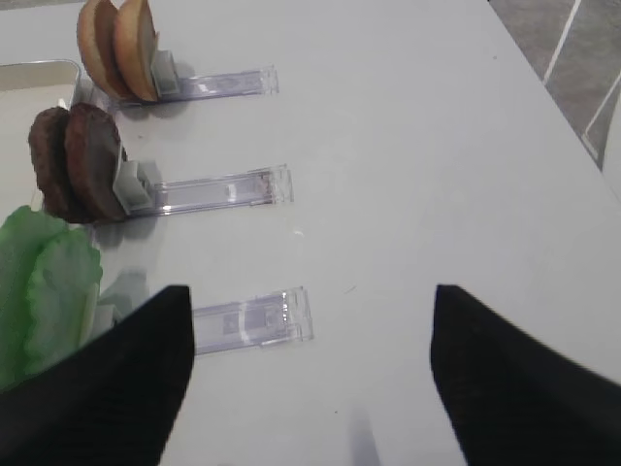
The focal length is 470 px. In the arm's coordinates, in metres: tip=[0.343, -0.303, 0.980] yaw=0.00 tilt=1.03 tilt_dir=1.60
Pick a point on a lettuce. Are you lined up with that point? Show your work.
Lettuce: pixel (44, 285)
Spot straight below the gripper: (326, 465)
Error right in the picture ≈ -0.145 m
Error up in the picture ≈ 0.069 m
Picture right, in the arm's axes = (cos(yaw), sin(yaw)) = (cos(0.00), sin(0.00)) = (1.000, 0.000)
Picture up, in the arm's axes = (-sin(yaw), cos(yaw)) = (0.000, 1.000)
Move = error right · picture right + error up · picture up = -0.145 · (1.000, 0.000) + 0.069 · (0.000, 1.000) = (-0.145, 0.069) m
Goal = tip + move = (0.343, -0.303) + (-0.145, 0.069) = (0.198, -0.234) m
Length of the move = √((-0.145)² + 0.069²) = 0.161 m
Lined up (within 0.02 m)? 0.161 ≥ 0.02, so no
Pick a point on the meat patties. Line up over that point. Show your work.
Meat patties: pixel (73, 160)
Spot straight below the gripper: (326, 465)
Error right in the picture ≈ -0.168 m
Error up in the picture ≈ 0.173 m
Picture right, in the arm's axes = (cos(yaw), sin(yaw)) = (cos(0.00), sin(0.00)) = (1.000, 0.000)
Picture up, in the arm's axes = (-sin(yaw), cos(yaw)) = (0.000, 1.000)
Move = error right · picture right + error up · picture up = -0.168 · (1.000, 0.000) + 0.173 · (0.000, 1.000) = (-0.168, 0.173) m
Goal = tip + move = (0.343, -0.303) + (-0.168, 0.173) = (0.175, -0.130) m
Length of the move = √((-0.168)² + 0.173²) = 0.241 m
Lined up before the move (within 0.02 m)? 0.241 ≥ 0.02, so no
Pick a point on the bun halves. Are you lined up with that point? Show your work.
Bun halves: pixel (119, 47)
Spot straight below the gripper: (326, 465)
Error right in the picture ≈ -0.174 m
Error up in the picture ≈ 0.317 m
Picture right, in the arm's axes = (cos(yaw), sin(yaw)) = (cos(0.00), sin(0.00)) = (1.000, 0.000)
Picture up, in the arm's axes = (-sin(yaw), cos(yaw)) = (0.000, 1.000)
Move = error right · picture right + error up · picture up = -0.174 · (1.000, 0.000) + 0.317 · (0.000, 1.000) = (-0.174, 0.317) m
Goal = tip + move = (0.343, -0.303) + (-0.174, 0.317) = (0.169, 0.014) m
Length of the move = √((-0.174)² + 0.317²) = 0.362 m
Lined up (within 0.02 m)? 0.362 ≥ 0.02, so no
